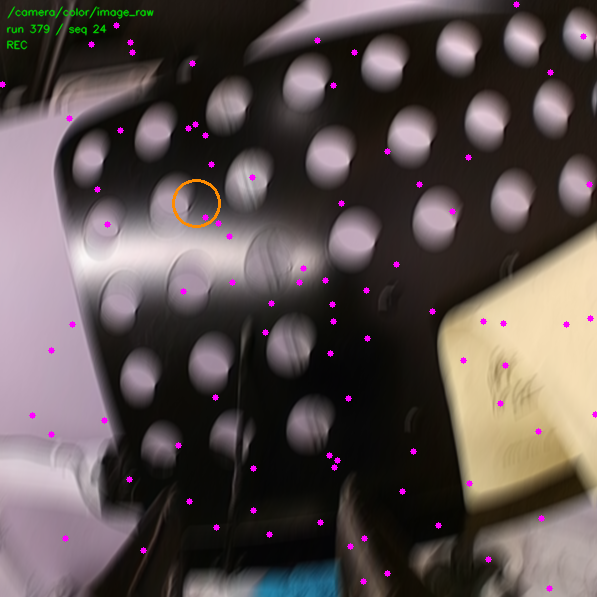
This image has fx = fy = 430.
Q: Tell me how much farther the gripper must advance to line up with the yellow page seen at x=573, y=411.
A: 2.9 centimeters
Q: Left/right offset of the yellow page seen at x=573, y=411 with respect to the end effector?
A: right: 11.6 centimeters
